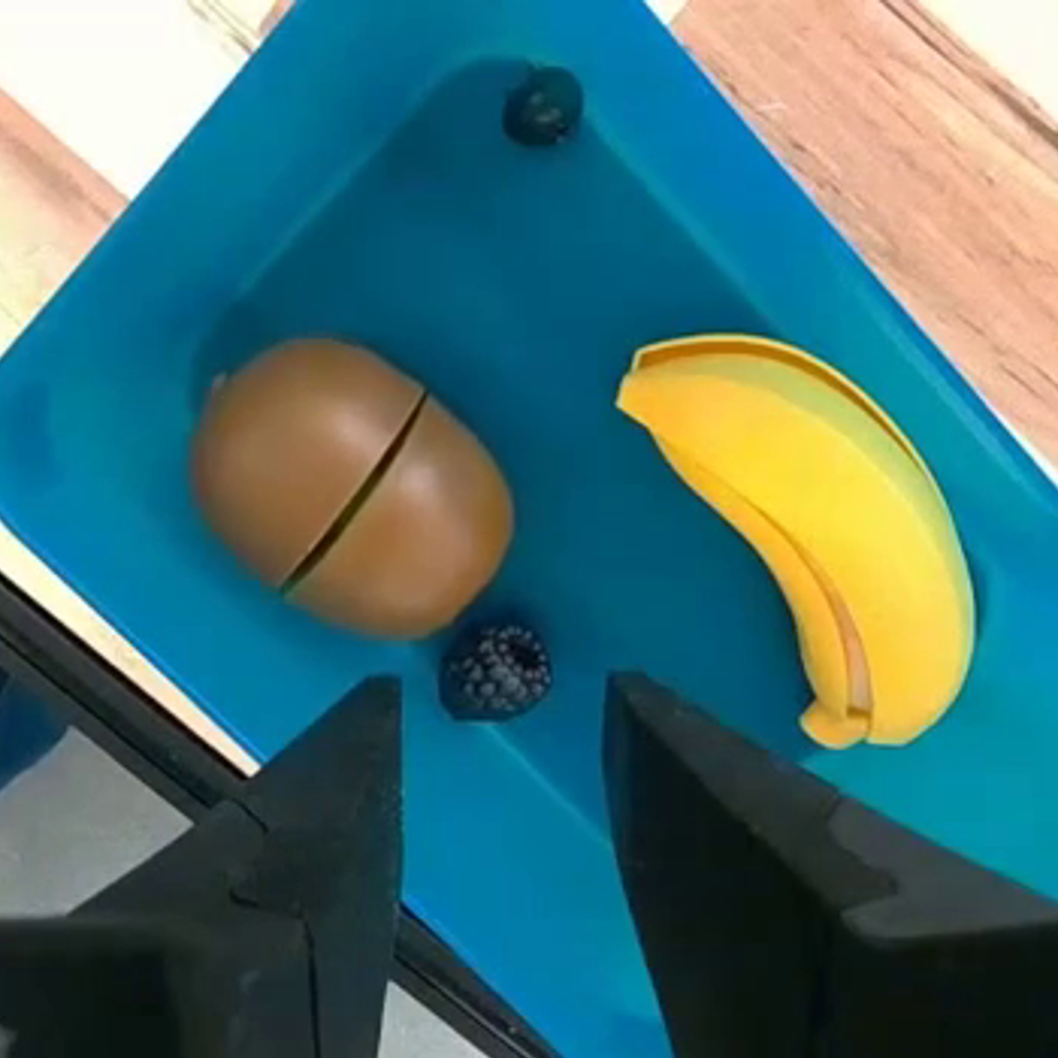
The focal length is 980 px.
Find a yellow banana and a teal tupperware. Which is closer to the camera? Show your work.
Yellow banana: at (814, 545), depth ≈ 18.2 cm
Teal tupperware: at (343, 210), depth ≈ 20.5 cm
Comparison: 18.2 < 20.5
Closer to the camera: yellow banana
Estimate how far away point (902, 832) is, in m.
0.069
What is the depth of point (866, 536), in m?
0.178
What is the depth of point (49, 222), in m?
0.217
